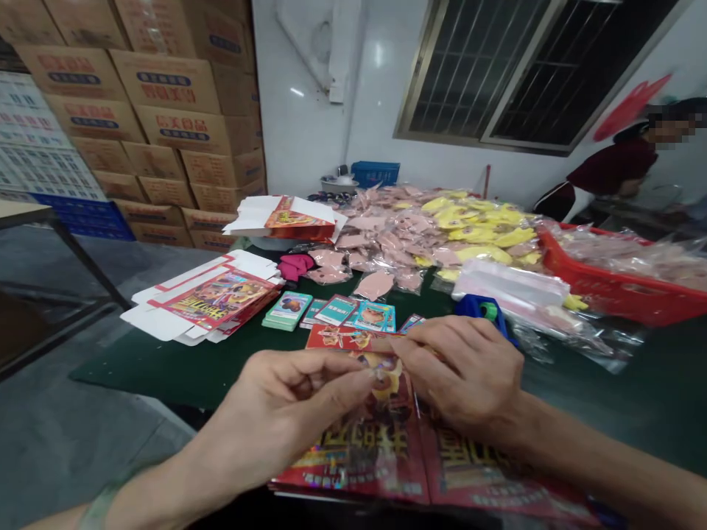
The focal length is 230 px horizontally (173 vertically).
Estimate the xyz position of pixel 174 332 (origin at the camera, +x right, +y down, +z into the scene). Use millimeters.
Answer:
(-254, 127, 316)

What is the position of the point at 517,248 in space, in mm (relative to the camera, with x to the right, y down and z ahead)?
(491, -68, 730)

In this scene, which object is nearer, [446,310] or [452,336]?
[452,336]

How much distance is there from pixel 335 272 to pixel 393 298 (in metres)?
0.165

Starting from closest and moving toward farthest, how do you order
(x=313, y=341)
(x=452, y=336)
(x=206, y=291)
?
(x=452, y=336)
(x=313, y=341)
(x=206, y=291)

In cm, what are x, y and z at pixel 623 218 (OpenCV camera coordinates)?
(167.2, -38.1, 154.3)

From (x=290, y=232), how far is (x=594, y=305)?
75.4 cm

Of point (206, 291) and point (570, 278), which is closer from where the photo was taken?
point (206, 291)

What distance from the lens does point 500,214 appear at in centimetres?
82.9

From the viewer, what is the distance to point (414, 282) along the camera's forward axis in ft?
1.957

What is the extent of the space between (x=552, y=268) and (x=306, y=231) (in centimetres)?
66.5

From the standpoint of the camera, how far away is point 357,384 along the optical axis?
0.441 ft

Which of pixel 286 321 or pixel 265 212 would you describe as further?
pixel 265 212

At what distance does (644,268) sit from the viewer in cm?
55.0

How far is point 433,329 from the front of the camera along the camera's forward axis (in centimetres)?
15.5

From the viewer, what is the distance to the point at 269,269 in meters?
0.481

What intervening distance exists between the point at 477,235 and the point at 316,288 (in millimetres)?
611

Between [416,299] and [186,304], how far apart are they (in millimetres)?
468

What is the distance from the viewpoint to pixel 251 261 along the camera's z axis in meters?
0.492

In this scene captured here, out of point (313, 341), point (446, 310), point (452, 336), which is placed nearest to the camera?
point (452, 336)

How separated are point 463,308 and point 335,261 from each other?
330 millimetres

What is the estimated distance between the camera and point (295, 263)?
578 millimetres

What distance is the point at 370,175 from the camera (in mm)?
1474
